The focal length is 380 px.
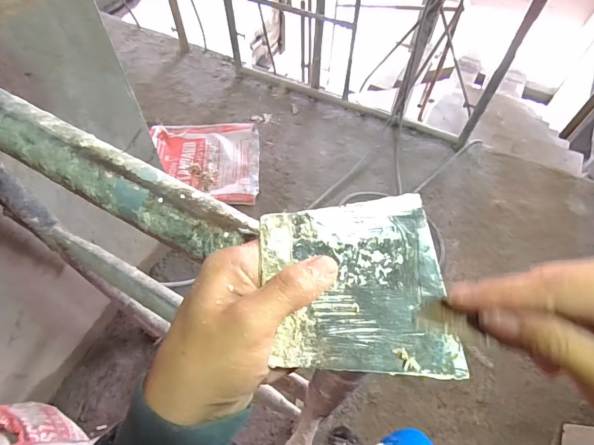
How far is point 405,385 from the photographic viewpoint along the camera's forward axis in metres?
1.29

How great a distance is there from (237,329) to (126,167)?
16.5cm

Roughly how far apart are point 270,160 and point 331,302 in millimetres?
1620

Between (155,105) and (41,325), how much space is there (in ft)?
3.89

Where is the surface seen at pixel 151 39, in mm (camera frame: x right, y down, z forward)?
(-816, -1025, 2136)

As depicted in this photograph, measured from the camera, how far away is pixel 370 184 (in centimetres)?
175.6

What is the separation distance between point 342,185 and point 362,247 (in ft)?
4.87

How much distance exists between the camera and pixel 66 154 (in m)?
0.28

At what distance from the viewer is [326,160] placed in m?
1.78

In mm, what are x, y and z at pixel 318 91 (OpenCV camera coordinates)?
(110, -671, 1965)

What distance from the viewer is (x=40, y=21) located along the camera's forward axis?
71.5cm

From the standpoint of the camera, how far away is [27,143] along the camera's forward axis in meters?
0.29

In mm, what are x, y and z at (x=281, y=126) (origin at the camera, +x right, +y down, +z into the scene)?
(-76, -470, 1883)

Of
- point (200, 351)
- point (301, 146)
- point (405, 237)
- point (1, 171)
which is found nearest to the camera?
point (200, 351)

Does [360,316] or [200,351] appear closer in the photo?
[200,351]

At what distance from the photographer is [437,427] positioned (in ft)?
4.05

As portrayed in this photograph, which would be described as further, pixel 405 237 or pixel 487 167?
pixel 487 167

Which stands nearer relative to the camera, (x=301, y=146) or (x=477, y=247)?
(x=477, y=247)

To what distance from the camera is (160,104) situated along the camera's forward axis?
6.163 ft

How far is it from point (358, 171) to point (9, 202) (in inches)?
52.43

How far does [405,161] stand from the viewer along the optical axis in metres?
1.90

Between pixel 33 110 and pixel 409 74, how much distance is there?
1.57 metres

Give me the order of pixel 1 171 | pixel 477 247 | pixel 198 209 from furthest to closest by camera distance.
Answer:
1. pixel 477 247
2. pixel 1 171
3. pixel 198 209
